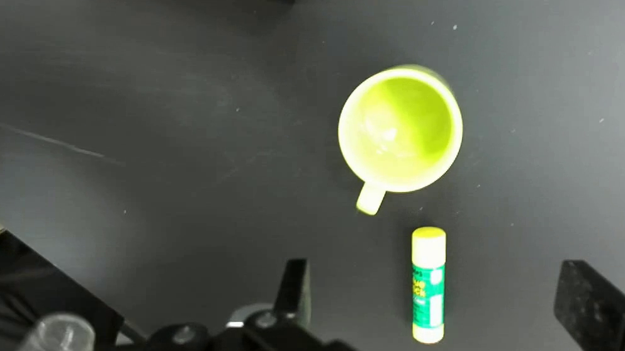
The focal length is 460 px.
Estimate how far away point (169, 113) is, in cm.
45.0
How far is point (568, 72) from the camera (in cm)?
37.7
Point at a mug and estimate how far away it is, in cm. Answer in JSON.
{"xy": [401, 117], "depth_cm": 37.6}
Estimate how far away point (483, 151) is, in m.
0.41
